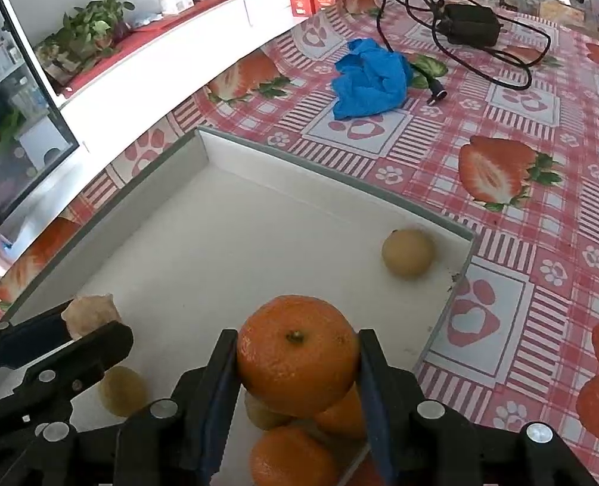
Which sits in front relative to the camera, the spot at (68,386) or the spot at (237,437)?
It looks like the spot at (68,386) is nearer.
How far does the spot at (350,312) lie from the point of view of this shot?
Somewhere near 18.8 cm.
Find the distance between the spot at (467,389) and the camera.
Estimated at 15.6 cm.
Find the real distance, not the image one, between the spot at (498,385) and the spot at (237,437).
That's roughly 12.9 cm.
From where the camera is, is the spot at (498,385) the more distant one compared to the spot at (207,248)? (yes/no)
No
